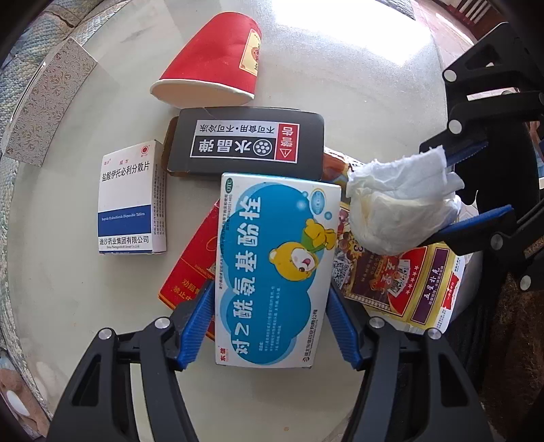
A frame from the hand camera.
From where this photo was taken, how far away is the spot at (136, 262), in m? about 0.147 meters
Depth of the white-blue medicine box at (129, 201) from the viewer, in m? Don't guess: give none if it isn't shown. about 0.127 meters
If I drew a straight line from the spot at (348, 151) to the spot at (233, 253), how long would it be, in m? about 0.117 meters
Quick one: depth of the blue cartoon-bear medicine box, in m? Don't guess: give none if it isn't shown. about 0.101 meters
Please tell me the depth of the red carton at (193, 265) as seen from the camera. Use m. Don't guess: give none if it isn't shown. about 0.128 meters
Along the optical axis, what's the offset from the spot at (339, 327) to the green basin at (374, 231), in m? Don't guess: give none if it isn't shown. none
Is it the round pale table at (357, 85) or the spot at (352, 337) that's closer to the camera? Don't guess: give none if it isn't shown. the spot at (352, 337)
